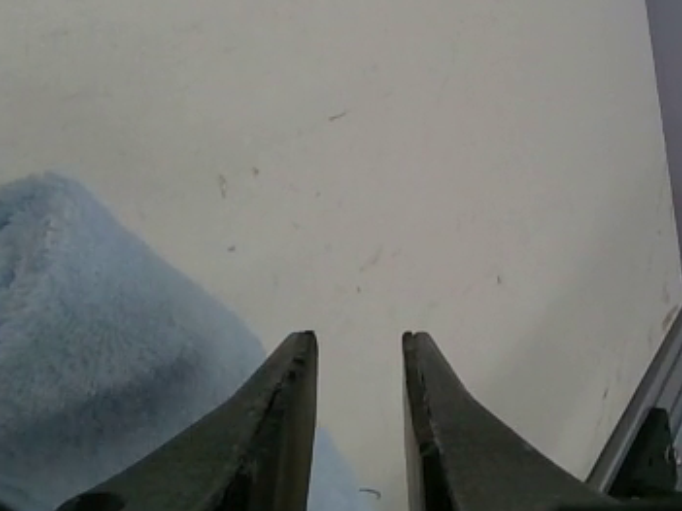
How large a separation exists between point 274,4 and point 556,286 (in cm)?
25.2

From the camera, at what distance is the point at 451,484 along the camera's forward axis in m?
0.08

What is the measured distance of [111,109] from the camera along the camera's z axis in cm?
21.1

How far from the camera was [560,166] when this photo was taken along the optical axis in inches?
17.26

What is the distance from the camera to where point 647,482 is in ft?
1.71

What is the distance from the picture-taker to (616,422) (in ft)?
1.68

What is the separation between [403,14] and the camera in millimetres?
314

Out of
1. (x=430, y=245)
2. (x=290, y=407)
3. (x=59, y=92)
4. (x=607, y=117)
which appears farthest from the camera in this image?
(x=607, y=117)

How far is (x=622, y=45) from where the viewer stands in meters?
0.53

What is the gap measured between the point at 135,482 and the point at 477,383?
299 mm

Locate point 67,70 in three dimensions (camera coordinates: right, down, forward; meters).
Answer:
(-0.071, -0.048, 0.201)

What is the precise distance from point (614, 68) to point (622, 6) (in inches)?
2.12

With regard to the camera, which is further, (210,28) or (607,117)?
(607,117)

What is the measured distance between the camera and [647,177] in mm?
569

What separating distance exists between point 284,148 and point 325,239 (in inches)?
1.49

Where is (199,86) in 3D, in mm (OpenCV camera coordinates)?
(-43, -52, 233)

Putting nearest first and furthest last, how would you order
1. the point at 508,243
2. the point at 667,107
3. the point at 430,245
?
the point at 430,245, the point at 508,243, the point at 667,107

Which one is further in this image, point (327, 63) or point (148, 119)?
point (327, 63)

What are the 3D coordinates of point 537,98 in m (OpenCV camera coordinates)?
(0.110, -0.088, 0.415)

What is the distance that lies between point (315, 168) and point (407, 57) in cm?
7.8

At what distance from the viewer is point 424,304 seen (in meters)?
0.33

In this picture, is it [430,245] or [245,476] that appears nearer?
[245,476]

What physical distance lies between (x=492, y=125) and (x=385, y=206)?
100 millimetres
